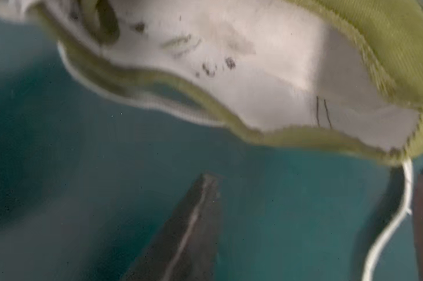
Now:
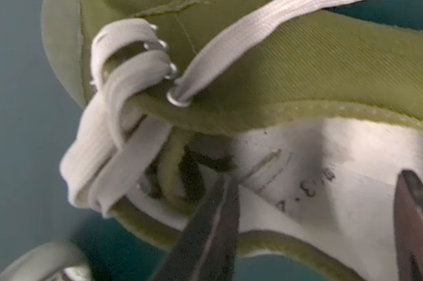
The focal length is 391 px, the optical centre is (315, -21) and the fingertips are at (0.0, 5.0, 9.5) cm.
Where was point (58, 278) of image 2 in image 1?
out of view
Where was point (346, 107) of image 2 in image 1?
out of view
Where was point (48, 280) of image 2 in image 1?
out of view
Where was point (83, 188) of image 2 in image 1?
out of view
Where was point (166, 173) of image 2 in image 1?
out of view
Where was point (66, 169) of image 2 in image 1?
out of view
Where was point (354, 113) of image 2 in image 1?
out of view
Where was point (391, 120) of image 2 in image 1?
[300, 2]
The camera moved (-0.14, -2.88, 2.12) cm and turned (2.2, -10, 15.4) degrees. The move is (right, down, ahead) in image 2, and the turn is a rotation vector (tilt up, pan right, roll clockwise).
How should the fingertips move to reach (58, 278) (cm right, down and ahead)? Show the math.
Match in image 1: out of view, so can't triangulate
Estimated depth ≈ 21.2 cm
Right of the camera ≈ -14.0 cm
Down from the camera ≈ 15.3 cm
From the fingertips = (right, down, depth) - fingertips = (-14.0, 15.3, 21.2) - (0.0, 5.0, 9.5) = (-14.0, 10.3, 11.7) cm
If I closed now, would that point be between the fingertips? no
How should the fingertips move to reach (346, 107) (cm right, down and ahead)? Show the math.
Match in image 1: out of view, so can't triangulate
Estimated depth ≈ 10.6 cm
Right of the camera ≈ 0.9 cm
Down from the camera ≈ 3.3 cm
From the fingertips = (right, down, depth) - fingertips = (0.9, 3.3, 10.6) - (0.0, 5.0, 9.5) = (0.9, -1.7, 1.1) cm
If I closed now, would that point be between the fingertips? no
